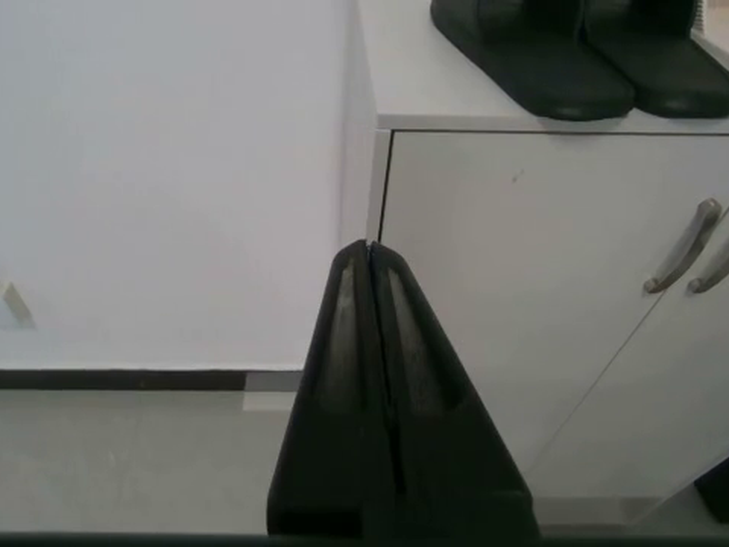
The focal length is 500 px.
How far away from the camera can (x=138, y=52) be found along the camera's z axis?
1.704ft

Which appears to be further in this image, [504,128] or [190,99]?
[190,99]

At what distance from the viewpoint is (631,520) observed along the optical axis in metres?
0.867

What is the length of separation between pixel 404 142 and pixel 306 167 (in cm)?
35.3

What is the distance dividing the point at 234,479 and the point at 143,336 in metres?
0.302

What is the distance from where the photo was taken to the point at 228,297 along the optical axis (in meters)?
0.790

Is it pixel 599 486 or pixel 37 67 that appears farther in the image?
pixel 599 486

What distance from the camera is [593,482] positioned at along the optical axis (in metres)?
0.736

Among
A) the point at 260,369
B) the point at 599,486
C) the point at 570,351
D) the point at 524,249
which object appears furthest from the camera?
the point at 260,369

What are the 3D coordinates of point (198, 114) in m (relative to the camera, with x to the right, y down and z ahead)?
(-0.197, -0.187, 0.573)

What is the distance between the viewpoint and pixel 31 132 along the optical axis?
56.7cm

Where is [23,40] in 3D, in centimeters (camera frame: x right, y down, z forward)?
(-36.0, -24.6, 49.8)

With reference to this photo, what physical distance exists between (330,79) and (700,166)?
36.6cm

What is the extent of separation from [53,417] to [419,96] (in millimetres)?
944

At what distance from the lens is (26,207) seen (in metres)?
0.640

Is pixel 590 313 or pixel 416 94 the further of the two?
pixel 590 313

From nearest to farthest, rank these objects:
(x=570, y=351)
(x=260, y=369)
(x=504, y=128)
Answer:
(x=504, y=128) → (x=570, y=351) → (x=260, y=369)

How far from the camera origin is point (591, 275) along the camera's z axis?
402 mm

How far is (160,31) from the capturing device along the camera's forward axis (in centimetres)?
50.7

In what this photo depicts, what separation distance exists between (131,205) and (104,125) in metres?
0.118

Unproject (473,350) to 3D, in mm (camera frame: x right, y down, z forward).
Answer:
(98, 70, 461)

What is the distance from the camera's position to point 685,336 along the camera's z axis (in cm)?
47.8

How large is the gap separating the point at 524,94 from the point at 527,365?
0.282 metres
